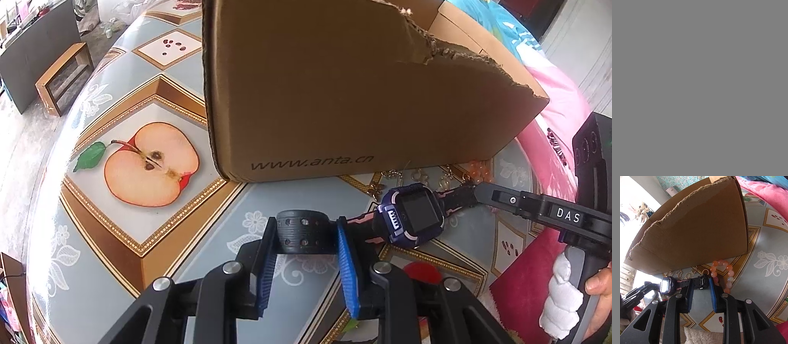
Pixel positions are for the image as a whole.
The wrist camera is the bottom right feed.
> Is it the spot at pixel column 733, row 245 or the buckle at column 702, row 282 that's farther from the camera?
the buckle at column 702, row 282
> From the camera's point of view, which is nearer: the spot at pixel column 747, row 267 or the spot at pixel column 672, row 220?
the spot at pixel column 672, row 220
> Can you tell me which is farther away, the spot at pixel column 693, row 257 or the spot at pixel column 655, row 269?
the spot at pixel column 655, row 269
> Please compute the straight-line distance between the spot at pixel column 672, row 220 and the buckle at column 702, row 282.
about 9.9 cm
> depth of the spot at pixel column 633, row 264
about 14.6 cm
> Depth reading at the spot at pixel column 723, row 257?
about 12.9 cm
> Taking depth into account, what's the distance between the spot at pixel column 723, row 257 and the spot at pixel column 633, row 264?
about 21.8 cm
